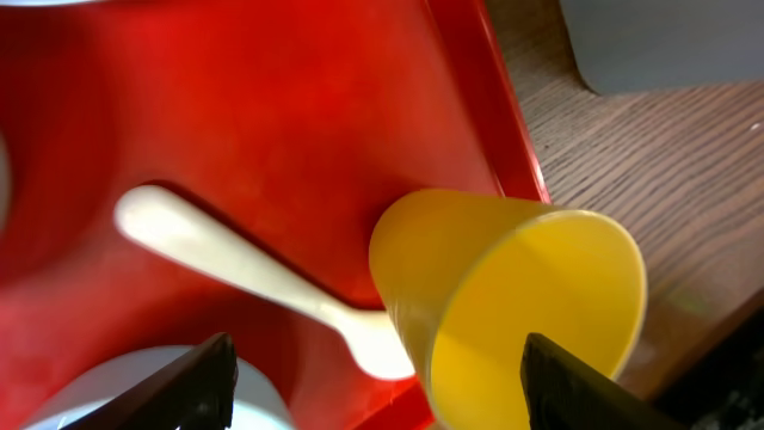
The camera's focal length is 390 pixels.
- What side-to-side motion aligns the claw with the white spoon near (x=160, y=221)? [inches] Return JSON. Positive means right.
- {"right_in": -3.1}
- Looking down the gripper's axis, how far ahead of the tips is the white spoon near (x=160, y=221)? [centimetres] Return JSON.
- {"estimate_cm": 5.1}
